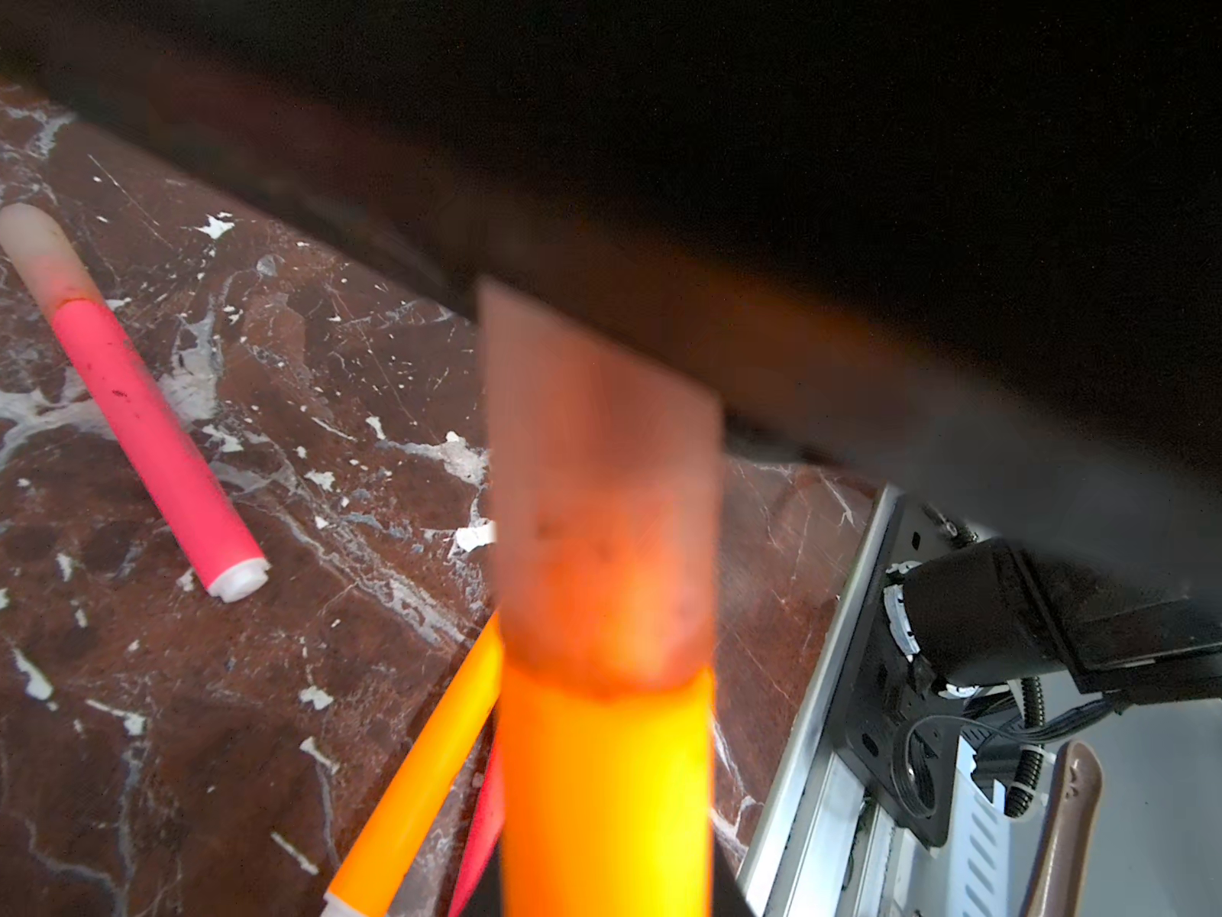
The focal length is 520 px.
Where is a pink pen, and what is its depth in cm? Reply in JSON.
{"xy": [211, 533], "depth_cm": 14.9}
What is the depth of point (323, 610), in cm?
16.5
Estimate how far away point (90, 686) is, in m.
0.13
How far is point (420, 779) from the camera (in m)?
0.15
